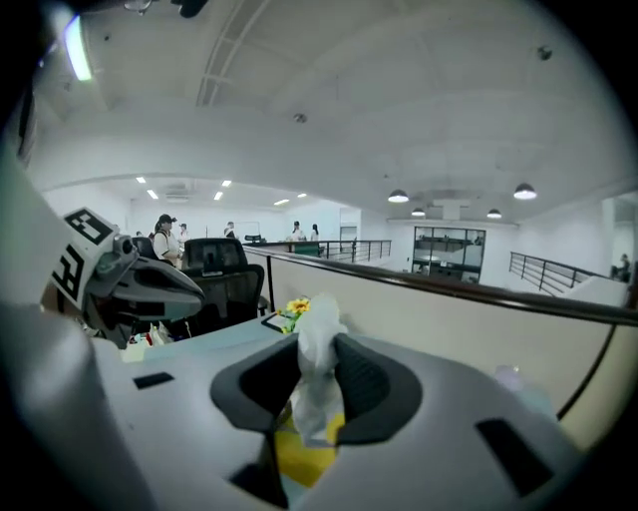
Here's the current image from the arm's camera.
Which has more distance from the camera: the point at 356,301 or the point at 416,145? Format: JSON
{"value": "point at 416,145"}

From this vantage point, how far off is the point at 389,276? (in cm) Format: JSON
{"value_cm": 54}

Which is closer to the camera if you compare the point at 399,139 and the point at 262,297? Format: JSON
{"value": "point at 262,297"}

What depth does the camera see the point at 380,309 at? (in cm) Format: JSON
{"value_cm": 55}

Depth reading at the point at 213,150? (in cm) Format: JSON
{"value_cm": 180}

